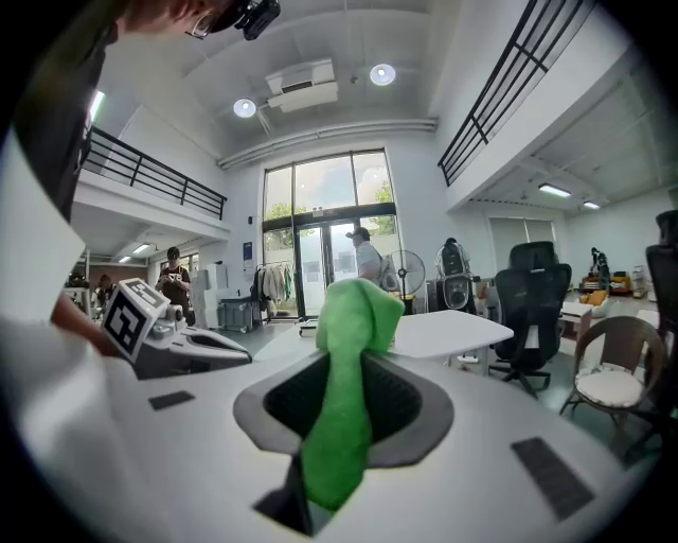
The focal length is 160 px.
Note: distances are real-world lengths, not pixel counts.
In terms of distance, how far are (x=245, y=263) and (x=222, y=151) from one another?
3.642m

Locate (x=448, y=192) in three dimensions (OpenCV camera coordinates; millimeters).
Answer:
(2390, -1789, 3123)

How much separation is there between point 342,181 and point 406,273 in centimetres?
291.9

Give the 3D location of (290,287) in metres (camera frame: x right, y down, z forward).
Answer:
(-1.271, 0.428, 3.572)

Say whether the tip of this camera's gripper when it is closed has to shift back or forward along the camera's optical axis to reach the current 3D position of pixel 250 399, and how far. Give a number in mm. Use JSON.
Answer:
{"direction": "back", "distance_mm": 56}

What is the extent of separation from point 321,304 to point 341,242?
1.625m

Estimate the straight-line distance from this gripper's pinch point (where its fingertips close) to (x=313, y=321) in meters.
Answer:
0.915

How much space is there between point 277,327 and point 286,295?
0.804 metres

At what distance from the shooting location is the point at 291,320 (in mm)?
3876

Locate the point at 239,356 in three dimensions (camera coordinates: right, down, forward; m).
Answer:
(-0.134, 0.111, 0.166)

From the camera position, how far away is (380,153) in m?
3.873

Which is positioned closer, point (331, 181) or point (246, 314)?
point (246, 314)

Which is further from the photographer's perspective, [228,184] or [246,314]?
[228,184]

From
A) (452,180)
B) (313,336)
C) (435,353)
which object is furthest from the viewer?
(452,180)

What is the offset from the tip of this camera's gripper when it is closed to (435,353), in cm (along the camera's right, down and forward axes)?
(34.4, 26.2, 40.3)

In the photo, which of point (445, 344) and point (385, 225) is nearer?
point (445, 344)

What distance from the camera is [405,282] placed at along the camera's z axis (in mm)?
2945

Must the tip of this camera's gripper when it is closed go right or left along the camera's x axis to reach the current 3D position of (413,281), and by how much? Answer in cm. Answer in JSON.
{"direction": "right", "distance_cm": 126.8}

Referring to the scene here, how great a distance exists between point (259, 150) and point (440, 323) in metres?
5.530

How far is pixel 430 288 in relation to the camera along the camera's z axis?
2764 millimetres

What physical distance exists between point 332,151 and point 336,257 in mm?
3034

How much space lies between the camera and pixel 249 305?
129.90 inches

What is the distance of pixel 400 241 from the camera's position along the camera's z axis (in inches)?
140.45

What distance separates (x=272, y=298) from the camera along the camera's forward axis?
3.408 m

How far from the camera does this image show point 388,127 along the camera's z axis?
3.302m

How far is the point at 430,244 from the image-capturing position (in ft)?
11.010

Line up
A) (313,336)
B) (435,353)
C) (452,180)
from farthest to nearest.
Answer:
1. (452,180)
2. (313,336)
3. (435,353)
